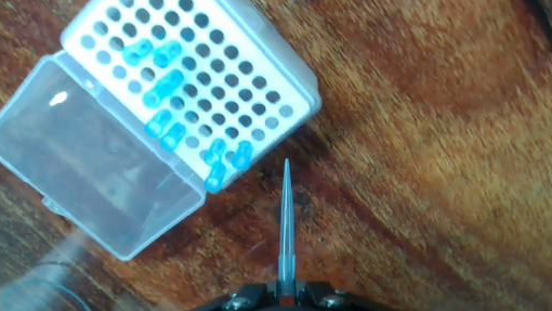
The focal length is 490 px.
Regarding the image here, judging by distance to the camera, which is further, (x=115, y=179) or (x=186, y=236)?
(x=186, y=236)

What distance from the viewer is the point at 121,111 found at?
279 millimetres

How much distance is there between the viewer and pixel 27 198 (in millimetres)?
365

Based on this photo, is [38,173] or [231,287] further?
[231,287]

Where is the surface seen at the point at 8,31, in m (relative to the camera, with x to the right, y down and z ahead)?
(-0.167, -0.077, 0.313)

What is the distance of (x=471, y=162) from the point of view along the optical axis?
325mm

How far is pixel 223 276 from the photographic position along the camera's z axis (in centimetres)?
38.1

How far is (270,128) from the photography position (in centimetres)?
26.5

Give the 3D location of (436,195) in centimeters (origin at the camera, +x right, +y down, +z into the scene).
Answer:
(11.2, 2.8, 33.7)

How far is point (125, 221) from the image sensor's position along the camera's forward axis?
0.36 metres

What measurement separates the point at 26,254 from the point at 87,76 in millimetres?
186

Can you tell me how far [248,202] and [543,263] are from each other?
22.1cm

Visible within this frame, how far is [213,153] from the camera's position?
26.4 cm

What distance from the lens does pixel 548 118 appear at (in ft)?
1.01

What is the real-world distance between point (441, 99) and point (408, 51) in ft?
0.12

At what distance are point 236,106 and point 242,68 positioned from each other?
0.83 inches

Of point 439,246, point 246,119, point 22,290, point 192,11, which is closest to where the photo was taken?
point 192,11

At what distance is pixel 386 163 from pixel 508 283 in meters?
0.14

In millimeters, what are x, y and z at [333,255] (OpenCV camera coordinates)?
(43, 75, 365)

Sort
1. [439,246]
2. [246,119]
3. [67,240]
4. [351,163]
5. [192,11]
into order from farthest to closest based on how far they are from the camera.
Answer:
[67,240], [439,246], [351,163], [246,119], [192,11]

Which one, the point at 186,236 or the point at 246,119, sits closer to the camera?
the point at 246,119

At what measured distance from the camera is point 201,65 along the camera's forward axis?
0.25 metres

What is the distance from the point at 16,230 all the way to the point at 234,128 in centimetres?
21.6
